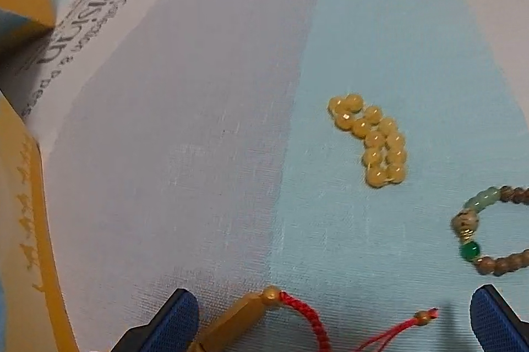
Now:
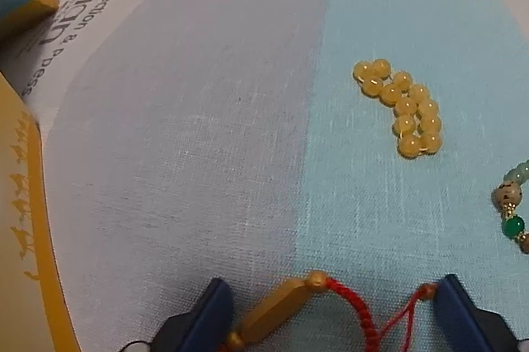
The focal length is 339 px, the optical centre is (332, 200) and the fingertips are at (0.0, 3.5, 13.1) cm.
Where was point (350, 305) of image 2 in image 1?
[305, 318]
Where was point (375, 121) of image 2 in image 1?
[346, 152]
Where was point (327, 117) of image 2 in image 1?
[302, 149]
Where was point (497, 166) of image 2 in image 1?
[458, 194]
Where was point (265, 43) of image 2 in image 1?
[248, 75]
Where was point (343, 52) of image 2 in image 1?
[319, 86]
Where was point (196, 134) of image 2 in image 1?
[183, 162]
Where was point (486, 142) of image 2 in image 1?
[449, 171]
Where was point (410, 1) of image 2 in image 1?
[386, 32]
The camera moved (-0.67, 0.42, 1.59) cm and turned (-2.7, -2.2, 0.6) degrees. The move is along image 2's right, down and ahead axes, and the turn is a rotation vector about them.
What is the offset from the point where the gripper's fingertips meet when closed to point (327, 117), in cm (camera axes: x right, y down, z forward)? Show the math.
Same point in image 1: (302, 149)
Lens distortion: small
With the camera's turn undone = (302, 149) rotated by (2.7, 2.2, -0.6) degrees = (314, 133)
Disparity in y = 133 - 117 = 16 px
Pixels from centre = 133 - 200 = -67 px
Depth = (focal length * move down - pixels from centre * move ahead) / disparity = (339 * 0.42 - (-67) * 1.59) / 16 = (142.38 - (-106.53)) / 16 = 248.91 / 16 = 15.6 cm
Right of the camera = (x - centre x) * depth / focal length = (327 - 332) * 15.6 / 339 = -0.2 cm
Down from the camera = (y - centre y) * depth / focal length = (117 - 200) * 15.6 / 339 = -3.8 cm
From the fingertips = (right, down, depth) - fingertips = (-0.2, -3.8, 15.6) - (0.0, 3.5, 13.1) = (-0.2, -7.3, 2.5) cm
Would the fingertips close on that exact spot? no
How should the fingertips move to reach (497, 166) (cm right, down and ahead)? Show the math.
Same point in image 1: (458, 194)
Lens distortion: too large to triangulate
Estimated depth: about 14.1 cm
Right of the camera: about 7.5 cm
Down from the camera: about -1.5 cm
From the fingertips = (right, down, depth) - fingertips = (7.5, -1.5, 14.1) - (0.0, 3.5, 13.1) = (7.5, -5.0, 1.0) cm
Would the fingertips close on that exact spot? no
